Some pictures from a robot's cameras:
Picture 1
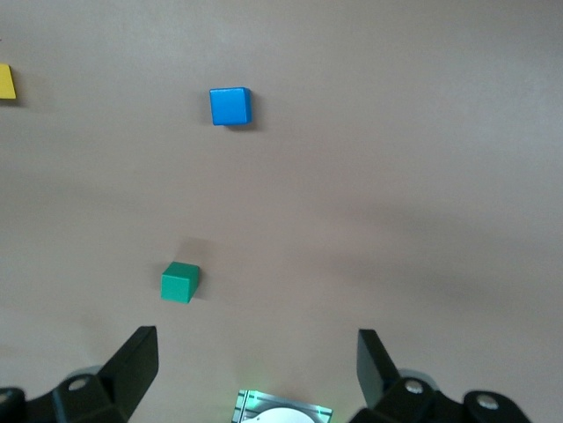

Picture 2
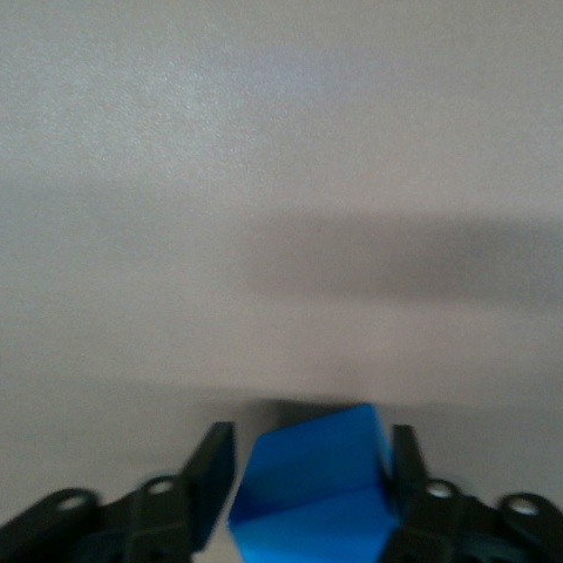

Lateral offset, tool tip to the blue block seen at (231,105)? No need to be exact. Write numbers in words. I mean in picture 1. left by sixty millimetres
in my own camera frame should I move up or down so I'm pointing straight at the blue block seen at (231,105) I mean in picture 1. up
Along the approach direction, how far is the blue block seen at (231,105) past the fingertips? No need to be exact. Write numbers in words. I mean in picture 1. three hundred thirty-six millimetres
